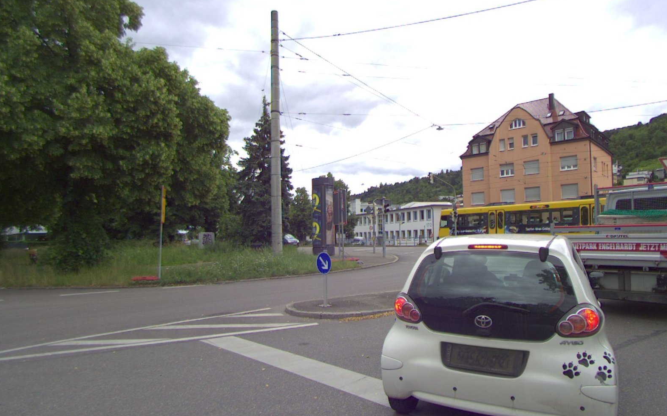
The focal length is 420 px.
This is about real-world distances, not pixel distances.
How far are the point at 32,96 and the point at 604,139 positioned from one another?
63681mm

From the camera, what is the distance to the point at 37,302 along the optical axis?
9.59 meters

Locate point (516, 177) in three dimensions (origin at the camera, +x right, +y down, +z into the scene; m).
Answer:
(22.95, -3.65, 52.18)

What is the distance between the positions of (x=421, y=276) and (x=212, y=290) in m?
8.88

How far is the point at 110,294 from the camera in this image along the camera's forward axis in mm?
11058

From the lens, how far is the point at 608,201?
9.31 metres

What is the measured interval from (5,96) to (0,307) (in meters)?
7.69

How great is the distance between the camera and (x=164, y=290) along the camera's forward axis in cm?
1162

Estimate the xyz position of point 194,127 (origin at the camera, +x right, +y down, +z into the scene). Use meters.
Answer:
(-6.07, -3.38, 18.54)

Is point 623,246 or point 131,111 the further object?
point 131,111

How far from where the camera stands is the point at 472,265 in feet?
11.4

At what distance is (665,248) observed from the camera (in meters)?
6.33

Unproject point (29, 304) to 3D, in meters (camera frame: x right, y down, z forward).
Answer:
(-6.76, 2.08, 9.40)

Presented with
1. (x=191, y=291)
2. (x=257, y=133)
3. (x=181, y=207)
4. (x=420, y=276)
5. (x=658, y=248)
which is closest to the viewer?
(x=420, y=276)

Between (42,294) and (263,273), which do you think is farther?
(263,273)

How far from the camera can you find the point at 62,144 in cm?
1723

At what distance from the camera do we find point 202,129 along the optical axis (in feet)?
62.2

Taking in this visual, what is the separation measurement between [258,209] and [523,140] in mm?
38840

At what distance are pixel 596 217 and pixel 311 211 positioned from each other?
1952cm

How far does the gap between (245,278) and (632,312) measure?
39.2 feet

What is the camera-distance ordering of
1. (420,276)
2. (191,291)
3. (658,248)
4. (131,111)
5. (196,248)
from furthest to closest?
(196,248) → (131,111) → (191,291) → (658,248) → (420,276)

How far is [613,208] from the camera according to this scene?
8.71 meters

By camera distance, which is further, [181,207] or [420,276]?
[181,207]
